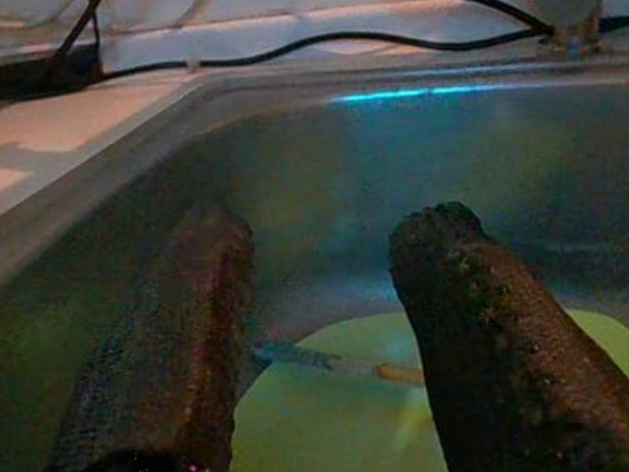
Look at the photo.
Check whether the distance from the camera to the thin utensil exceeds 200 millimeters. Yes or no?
yes

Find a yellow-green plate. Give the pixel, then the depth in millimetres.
(399, 448), 319 millimeters

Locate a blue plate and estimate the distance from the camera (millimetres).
blue plate not visible

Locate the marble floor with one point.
not in the image

